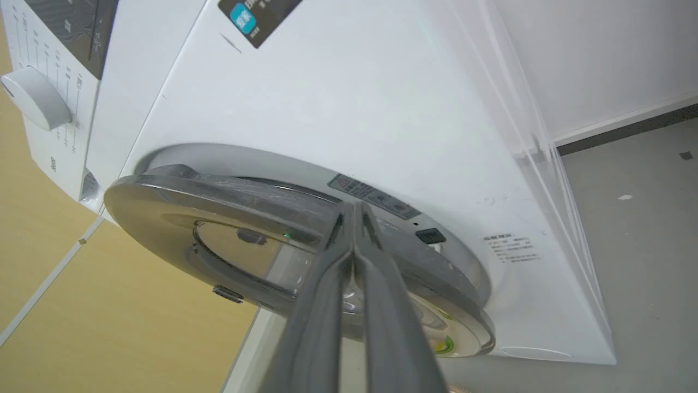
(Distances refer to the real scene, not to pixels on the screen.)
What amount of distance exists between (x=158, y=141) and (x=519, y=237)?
30.7 cm

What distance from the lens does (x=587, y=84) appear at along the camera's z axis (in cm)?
57.8

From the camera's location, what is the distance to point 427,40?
4.58 inches

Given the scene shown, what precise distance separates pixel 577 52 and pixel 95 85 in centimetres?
78.5

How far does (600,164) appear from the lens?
63.4 centimetres

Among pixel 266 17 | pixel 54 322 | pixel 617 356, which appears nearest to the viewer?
pixel 266 17

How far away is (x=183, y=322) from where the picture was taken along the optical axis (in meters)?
0.993

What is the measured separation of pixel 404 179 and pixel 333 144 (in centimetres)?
5.3

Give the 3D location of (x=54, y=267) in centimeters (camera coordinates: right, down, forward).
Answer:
(-91.9, 23.3, 79.0)

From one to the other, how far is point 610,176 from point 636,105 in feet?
0.556

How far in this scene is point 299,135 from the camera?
175mm

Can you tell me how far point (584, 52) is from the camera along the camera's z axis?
0.534 metres

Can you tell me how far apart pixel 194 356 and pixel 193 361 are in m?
0.015

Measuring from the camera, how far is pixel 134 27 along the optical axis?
15.4 centimetres

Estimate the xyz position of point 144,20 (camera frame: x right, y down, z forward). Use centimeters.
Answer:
(-11.7, -10.0, 14.9)

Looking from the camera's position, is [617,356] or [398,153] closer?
[398,153]

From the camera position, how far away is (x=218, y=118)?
0.610 ft

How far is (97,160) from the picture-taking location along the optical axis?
0.296m

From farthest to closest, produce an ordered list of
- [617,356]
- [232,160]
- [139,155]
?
[617,356] → [139,155] → [232,160]

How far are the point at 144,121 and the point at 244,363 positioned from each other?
1221 mm

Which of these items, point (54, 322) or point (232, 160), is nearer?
point (232, 160)

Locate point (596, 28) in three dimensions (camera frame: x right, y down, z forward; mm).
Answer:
(485, -323, 498)

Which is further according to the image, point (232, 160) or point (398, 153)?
point (232, 160)
